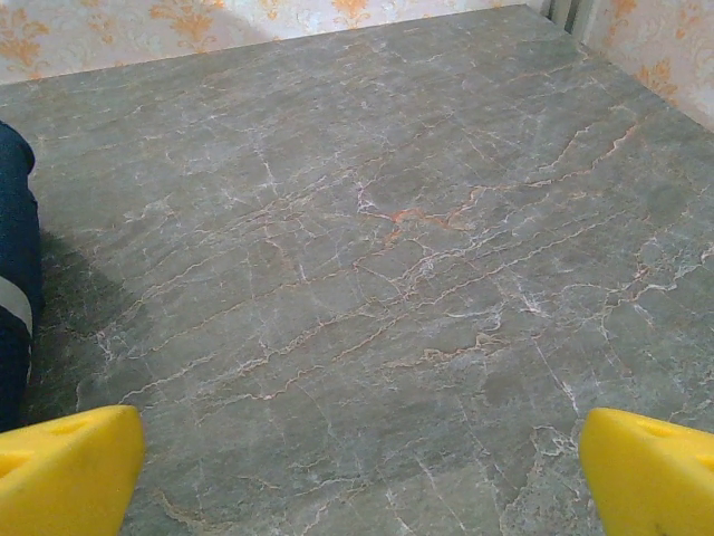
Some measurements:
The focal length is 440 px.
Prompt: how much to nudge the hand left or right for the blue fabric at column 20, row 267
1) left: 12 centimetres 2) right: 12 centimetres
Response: 1)

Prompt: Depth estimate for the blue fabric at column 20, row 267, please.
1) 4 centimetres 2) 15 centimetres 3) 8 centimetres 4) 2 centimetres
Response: 2)

